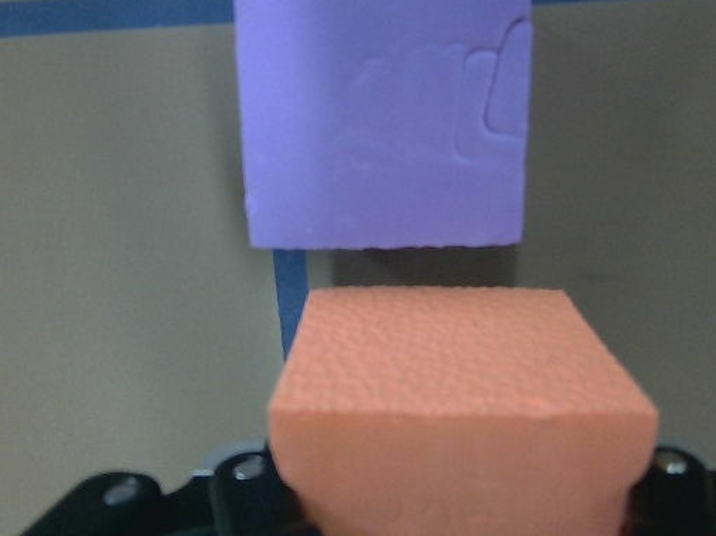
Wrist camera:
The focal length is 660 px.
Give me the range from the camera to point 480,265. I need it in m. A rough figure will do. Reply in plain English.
Point 480,265 is at a depth of 0.20 m.
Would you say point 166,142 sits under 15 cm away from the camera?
No
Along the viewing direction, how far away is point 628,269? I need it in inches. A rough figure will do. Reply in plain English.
The estimated depth of point 628,269 from the camera is 8 in.
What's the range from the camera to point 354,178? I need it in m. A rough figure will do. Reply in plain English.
Point 354,178 lies at roughly 0.14 m from the camera.
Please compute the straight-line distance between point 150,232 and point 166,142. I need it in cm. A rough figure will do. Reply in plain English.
The segment joining point 150,232 and point 166,142 has a length of 3 cm.
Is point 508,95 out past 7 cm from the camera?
Yes
